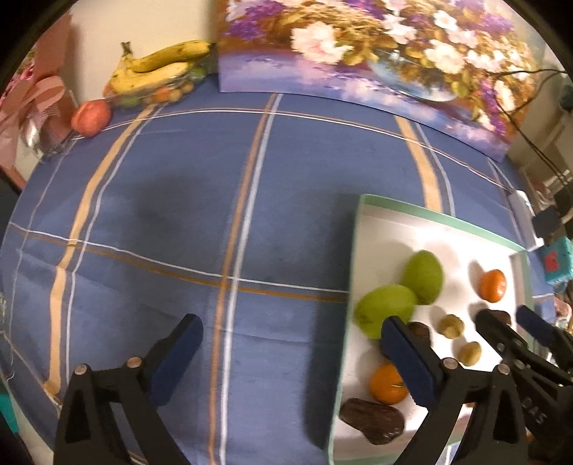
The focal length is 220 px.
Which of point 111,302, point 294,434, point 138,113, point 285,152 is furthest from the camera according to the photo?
point 138,113

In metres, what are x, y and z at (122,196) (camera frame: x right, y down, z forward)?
(-0.197, -0.064, 0.198)

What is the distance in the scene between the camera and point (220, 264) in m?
0.18

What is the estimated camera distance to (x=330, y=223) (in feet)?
0.66

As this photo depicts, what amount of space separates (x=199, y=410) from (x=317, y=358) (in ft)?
0.36

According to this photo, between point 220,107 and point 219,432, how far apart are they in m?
0.39

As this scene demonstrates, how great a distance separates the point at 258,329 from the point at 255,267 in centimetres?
5.2

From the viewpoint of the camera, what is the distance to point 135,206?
7.67 inches

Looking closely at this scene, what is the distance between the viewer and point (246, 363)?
154mm

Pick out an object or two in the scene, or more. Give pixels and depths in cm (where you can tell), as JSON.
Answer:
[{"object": "red apple", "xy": [91, 116]}, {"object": "tray", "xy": [393, 209], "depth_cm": 19.0}]

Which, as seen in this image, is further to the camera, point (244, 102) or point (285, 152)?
point (244, 102)

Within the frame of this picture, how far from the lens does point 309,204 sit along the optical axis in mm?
205

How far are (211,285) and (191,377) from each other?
3.20 inches

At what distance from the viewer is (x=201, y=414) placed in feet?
0.44

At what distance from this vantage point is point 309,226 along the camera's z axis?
0.650 feet

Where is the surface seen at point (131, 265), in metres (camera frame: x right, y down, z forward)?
(-0.154, 0.013, 0.173)

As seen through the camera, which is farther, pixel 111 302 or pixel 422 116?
pixel 422 116

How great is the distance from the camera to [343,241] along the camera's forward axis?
19.5 centimetres
